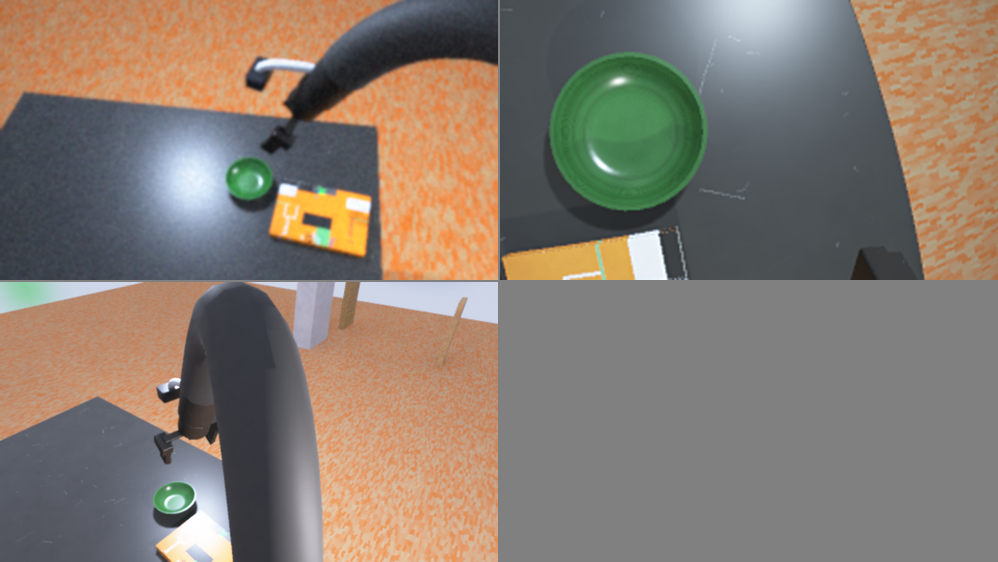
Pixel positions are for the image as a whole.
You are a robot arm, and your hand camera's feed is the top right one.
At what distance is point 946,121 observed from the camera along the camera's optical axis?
1.034 metres

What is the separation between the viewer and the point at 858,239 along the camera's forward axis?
0.317 m

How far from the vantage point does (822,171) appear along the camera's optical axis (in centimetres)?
31.4

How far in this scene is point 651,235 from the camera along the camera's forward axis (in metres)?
0.275

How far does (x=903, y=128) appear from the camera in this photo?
1.009 meters

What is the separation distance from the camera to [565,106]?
26.4cm

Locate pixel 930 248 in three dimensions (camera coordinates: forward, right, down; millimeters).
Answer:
(1012, 462, 266)

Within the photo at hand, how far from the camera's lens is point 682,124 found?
288 millimetres

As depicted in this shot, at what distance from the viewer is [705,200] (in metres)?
0.297
